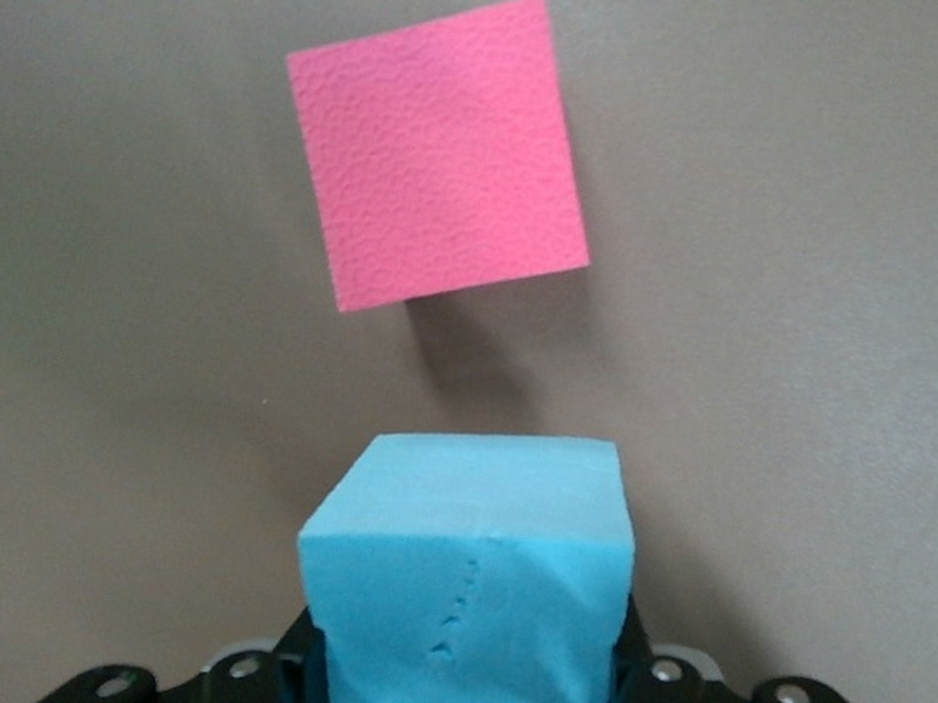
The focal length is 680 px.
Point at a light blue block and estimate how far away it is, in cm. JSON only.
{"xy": [467, 559], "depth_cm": 11.9}
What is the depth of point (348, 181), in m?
0.153
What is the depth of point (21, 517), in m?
0.242
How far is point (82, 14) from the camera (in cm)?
21.3
